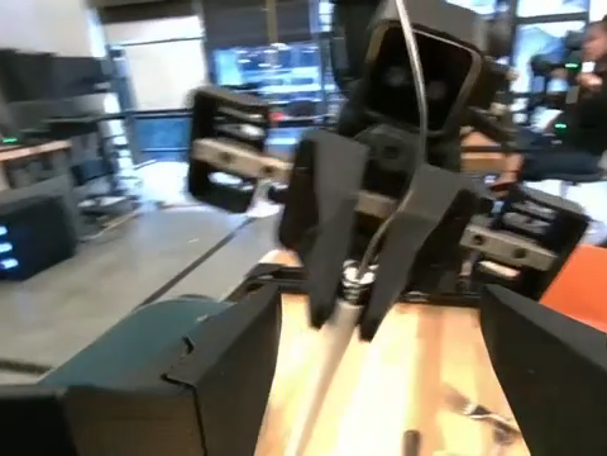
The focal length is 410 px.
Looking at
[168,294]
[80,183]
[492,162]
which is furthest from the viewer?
[80,183]

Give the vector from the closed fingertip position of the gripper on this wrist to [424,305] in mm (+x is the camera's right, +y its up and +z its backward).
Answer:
(184, -111, -567)

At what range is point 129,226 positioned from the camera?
372.0 cm

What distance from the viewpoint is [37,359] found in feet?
6.675

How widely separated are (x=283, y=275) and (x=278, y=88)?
165.16 inches

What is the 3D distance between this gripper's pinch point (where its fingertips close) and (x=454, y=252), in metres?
0.079

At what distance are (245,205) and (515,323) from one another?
153mm

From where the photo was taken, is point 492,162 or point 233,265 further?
point 233,265

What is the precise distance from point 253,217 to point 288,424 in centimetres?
325.9

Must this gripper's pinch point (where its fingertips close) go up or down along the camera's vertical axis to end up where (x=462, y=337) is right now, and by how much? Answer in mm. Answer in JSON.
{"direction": "down", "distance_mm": 142}

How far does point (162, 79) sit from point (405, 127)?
535.6cm

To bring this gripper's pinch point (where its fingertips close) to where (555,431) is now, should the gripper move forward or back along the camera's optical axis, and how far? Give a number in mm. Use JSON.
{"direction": "back", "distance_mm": 38}

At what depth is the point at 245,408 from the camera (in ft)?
0.266

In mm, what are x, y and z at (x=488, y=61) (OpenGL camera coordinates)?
(78, 70, -165)

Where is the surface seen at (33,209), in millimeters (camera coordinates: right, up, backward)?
(-1785, 121, -2890)

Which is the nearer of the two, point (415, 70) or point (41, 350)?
point (415, 70)

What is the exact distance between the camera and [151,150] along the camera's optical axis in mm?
5319

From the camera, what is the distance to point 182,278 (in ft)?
8.820

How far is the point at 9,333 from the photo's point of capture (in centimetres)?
226.5

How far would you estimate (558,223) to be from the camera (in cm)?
17.7

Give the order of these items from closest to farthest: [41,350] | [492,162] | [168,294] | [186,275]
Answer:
[492,162] → [41,350] → [168,294] → [186,275]

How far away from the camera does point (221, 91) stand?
0.598 ft

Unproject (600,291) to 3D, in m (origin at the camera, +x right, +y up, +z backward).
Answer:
(0.433, -0.093, -0.554)

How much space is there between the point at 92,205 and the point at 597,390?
4.278m

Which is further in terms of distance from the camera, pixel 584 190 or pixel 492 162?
pixel 584 190

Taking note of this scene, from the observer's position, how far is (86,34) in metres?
4.649

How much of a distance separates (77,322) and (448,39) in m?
2.554
